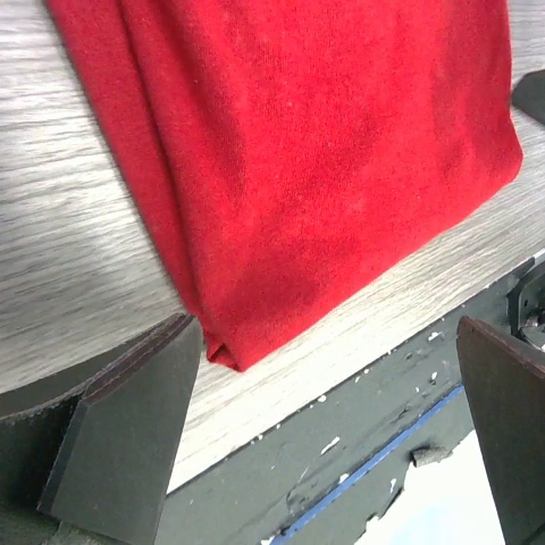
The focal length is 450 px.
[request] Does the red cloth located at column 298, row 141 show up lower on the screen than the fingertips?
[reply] No.
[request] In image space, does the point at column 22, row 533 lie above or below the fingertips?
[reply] In the frame, the point at column 22, row 533 is below the fingertips.
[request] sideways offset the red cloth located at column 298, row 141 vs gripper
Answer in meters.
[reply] About 0.012 m left.
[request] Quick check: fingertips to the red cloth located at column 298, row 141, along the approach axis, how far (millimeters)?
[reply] Approx. 72 mm.
